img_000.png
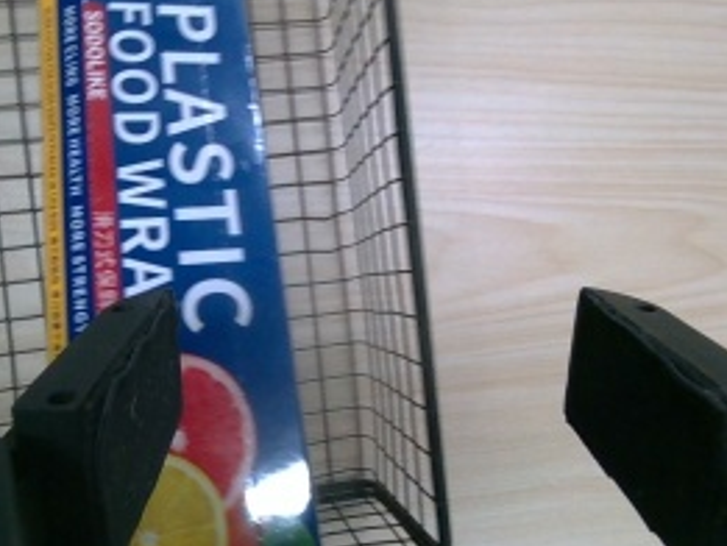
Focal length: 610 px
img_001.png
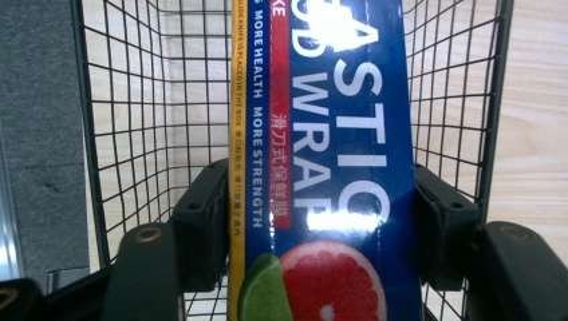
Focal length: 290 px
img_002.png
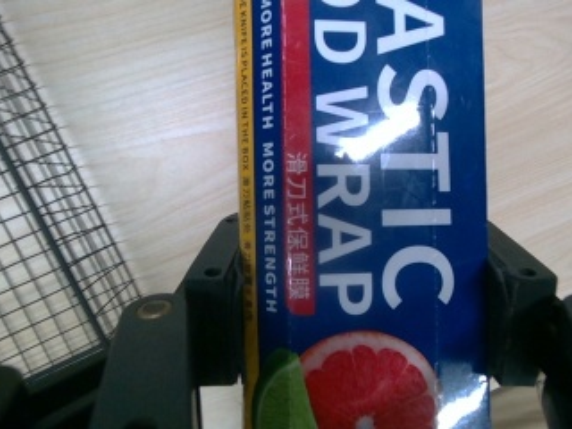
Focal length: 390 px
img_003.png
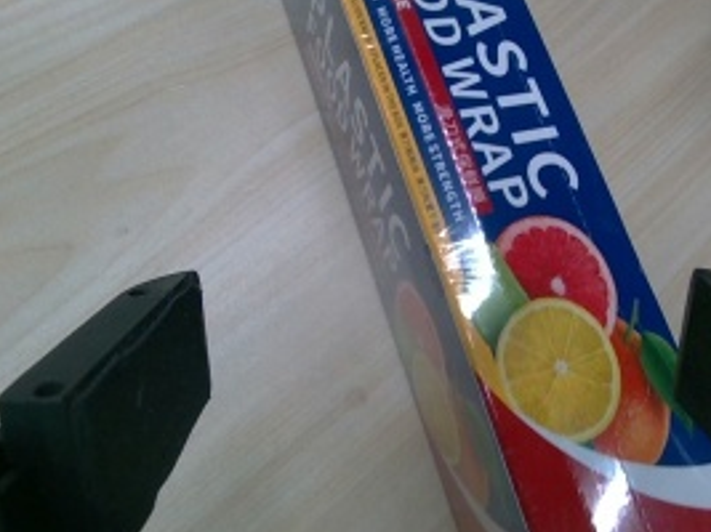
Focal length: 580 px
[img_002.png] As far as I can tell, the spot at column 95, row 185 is ten inches from the camera.
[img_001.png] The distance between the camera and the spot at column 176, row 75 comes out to seven inches.
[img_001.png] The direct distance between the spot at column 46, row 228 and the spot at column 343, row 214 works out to forty-two inches.
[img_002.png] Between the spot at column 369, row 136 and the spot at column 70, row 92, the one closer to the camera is the spot at column 369, row 136.
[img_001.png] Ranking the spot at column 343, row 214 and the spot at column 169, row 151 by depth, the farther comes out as the spot at column 169, row 151.
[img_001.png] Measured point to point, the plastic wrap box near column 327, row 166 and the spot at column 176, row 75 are six inches apart.
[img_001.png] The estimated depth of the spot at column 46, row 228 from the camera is thirty-three inches.
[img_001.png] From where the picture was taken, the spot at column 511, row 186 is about eight inches away.
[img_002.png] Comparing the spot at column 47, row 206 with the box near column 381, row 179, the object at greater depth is the spot at column 47, row 206.
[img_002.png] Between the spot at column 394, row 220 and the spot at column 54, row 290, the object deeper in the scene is the spot at column 54, row 290.
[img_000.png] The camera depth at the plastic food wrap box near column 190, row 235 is five inches.
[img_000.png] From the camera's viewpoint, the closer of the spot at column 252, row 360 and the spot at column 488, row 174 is the spot at column 252, row 360.
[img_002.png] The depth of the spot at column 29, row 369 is ten inches.
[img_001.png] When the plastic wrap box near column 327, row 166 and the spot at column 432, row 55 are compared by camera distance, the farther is the spot at column 432, row 55.
